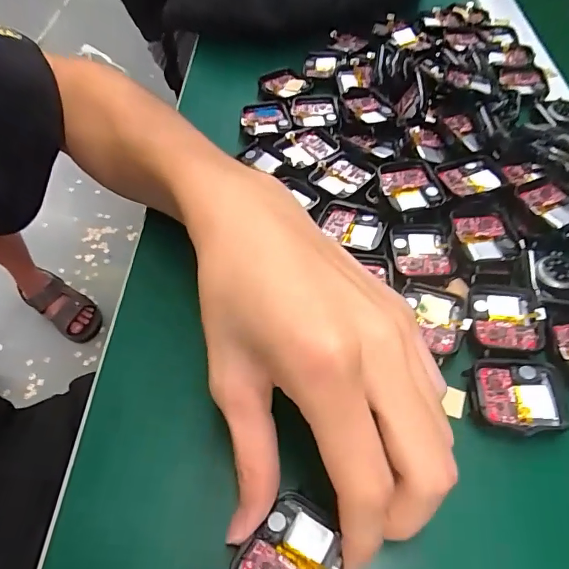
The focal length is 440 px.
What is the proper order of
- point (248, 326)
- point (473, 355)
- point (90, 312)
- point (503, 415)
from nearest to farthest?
point (248, 326) < point (503, 415) < point (473, 355) < point (90, 312)

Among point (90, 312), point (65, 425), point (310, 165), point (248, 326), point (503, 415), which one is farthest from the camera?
point (90, 312)

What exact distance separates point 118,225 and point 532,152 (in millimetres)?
1288

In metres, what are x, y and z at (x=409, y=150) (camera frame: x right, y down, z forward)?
(0.086, -0.090, 0.304)

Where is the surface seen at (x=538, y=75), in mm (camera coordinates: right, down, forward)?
(217, -175, 381)

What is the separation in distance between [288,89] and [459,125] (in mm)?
148

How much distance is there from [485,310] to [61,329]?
3.520ft

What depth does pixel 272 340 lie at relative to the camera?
151 millimetres

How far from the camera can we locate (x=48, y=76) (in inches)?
12.67

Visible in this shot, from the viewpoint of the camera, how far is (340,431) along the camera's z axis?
137 mm

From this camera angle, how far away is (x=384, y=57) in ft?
1.215

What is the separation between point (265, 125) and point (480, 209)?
0.581ft

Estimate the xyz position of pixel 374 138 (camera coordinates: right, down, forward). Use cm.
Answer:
(6.8, -10.7, 33.5)

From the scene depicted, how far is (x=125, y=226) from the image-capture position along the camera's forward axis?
1.391 metres

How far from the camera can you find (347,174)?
12.42 inches

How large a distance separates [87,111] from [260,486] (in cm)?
26.7

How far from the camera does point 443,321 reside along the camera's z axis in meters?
0.236

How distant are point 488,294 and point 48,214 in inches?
59.14

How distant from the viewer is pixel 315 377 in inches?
5.46

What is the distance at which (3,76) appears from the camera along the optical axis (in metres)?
0.299

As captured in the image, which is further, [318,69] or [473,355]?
[318,69]

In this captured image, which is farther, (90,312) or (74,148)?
(90,312)

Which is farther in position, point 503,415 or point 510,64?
point 510,64
